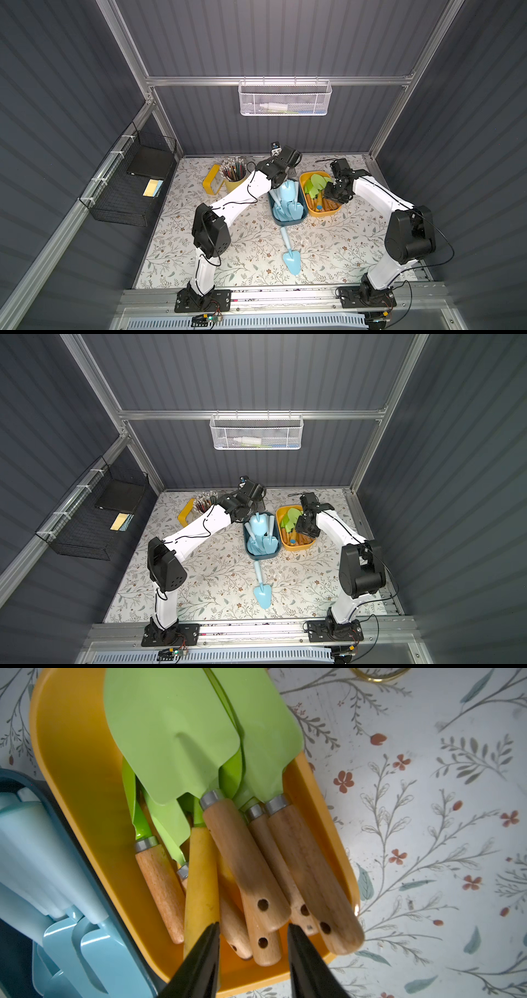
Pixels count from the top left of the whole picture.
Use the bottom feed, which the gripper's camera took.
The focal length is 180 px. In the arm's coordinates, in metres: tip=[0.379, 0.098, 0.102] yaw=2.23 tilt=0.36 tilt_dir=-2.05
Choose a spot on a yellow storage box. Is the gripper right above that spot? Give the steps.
Yellow storage box: at (80, 788)
Spot straight below the gripper: (260, 919)
Offset right in the picture ≈ -0.145 m
Offset up in the picture ≈ 0.073 m
Picture right, in the arm's axes = (cos(yaw), sin(yaw)) = (cos(2.23), sin(2.23)) = (-0.612, 0.790)
Picture up, in the arm's axes = (-sin(yaw), cos(yaw)) = (-0.790, -0.612)
Move = offset right × picture right + offset up × picture up = -0.145 × (-0.612, 0.790) + 0.073 × (-0.790, -0.612) = (0.031, -0.159) m
Target = tip + move = (0.379, 0.098) + (0.031, -0.159) = (0.410, -0.061) m
Distance to move = √(0.031² + (-0.159)²) = 0.162 m
Lined up (within 0.02 m)? 0.162 ≥ 0.02, so no
